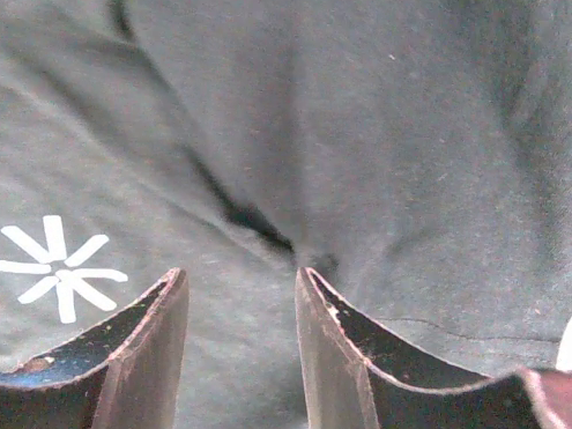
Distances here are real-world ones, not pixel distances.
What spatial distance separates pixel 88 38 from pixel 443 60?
0.11 meters

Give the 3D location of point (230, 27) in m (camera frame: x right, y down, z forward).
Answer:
(-0.018, -0.060, 0.143)

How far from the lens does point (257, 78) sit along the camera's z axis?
14.9 cm

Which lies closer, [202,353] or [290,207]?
[290,207]

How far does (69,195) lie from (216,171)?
0.189 ft

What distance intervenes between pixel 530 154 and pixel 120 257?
153mm

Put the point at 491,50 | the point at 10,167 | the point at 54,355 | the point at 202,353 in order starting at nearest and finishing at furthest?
the point at 54,355 < the point at 491,50 < the point at 10,167 < the point at 202,353

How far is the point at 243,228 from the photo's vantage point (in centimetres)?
17.5

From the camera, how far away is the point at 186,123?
155 millimetres

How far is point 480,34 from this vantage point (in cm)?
13.4

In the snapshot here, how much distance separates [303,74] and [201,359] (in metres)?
0.14

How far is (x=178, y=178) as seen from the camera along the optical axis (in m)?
0.16

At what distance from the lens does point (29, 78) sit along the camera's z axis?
0.472ft

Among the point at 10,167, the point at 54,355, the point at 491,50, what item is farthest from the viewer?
the point at 10,167

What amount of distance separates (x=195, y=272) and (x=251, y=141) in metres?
0.06

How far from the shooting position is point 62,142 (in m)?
0.16

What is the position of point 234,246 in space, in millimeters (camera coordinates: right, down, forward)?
(-21, 13, 184)

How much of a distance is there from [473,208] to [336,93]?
0.187ft

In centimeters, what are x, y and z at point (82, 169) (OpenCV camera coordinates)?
(-7.5, -1.7, 16.2)

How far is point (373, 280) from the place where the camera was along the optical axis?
15.7 centimetres

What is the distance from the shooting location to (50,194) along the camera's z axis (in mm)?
166

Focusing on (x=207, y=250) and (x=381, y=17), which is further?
(x=207, y=250)

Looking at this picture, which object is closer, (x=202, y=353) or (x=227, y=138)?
(x=227, y=138)
